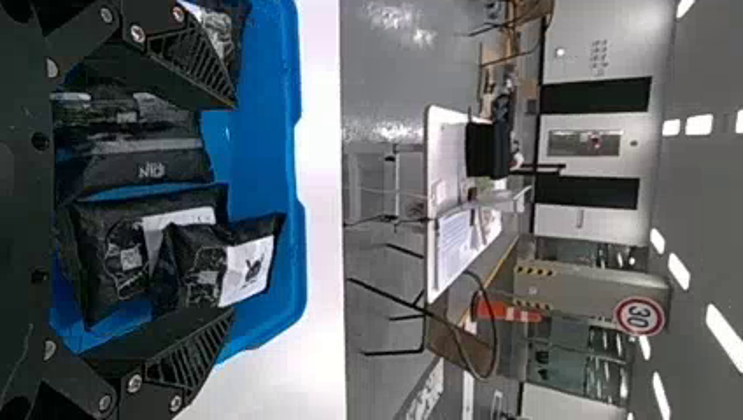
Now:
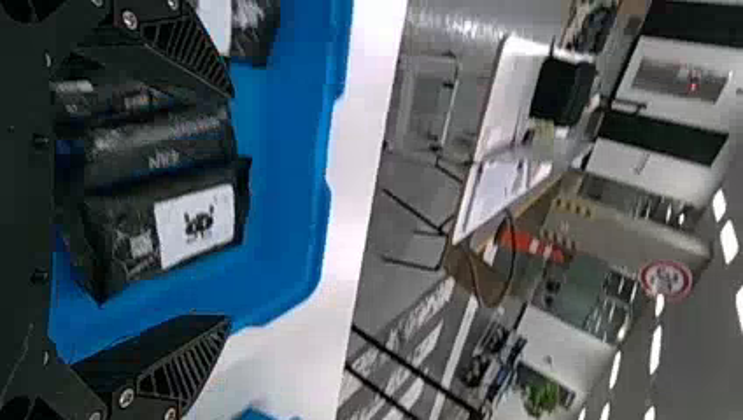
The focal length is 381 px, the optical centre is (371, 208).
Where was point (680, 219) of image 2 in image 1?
[631, 262]
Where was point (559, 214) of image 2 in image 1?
[524, 278]
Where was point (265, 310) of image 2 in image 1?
[257, 332]
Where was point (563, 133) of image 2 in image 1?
[501, 184]
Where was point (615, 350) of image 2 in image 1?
[626, 413]
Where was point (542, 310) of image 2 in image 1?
[540, 386]
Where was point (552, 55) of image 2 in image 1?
[472, 121]
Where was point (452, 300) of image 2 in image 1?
[446, 390]
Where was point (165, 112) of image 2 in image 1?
[152, 130]
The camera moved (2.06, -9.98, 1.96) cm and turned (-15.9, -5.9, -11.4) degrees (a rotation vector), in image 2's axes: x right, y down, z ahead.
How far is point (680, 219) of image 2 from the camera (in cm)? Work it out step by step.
Same point in image 1: (631, 262)
Lens distortion: small
Without the rotation = (631, 262) rotated by (15.9, 5.9, 11.4) degrees = (680, 214)
Parallax in y = 214 - 219 = -5 px, too small to triangulate
Depth by eye: about 779.9 cm
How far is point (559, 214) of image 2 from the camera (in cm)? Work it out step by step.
Same point in image 1: (524, 278)
Lens distortion: small
Without the rotation = (524, 278) rotated by (15.9, 5.9, 11.4) degrees = (560, 206)
Parallax in y = 206 - 214 = -8 px, too small to triangulate
Depth by eye: about 742.9 cm
